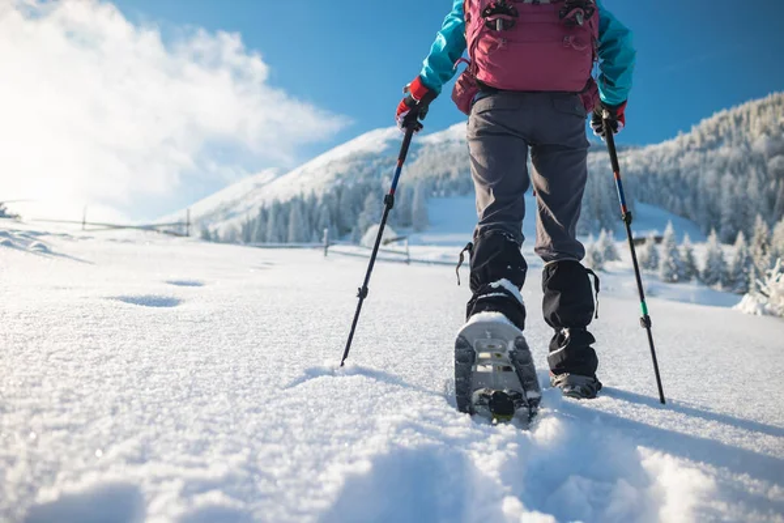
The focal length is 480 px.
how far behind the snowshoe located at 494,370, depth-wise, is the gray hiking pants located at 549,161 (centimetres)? 45 cm
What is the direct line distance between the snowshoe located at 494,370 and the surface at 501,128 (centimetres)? 88 cm
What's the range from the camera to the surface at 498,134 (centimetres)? 174 cm
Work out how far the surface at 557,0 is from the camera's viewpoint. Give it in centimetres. 161 cm
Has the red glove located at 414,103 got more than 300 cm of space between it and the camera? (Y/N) N
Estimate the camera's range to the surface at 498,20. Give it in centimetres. 161 cm
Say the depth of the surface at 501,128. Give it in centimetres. 173 cm
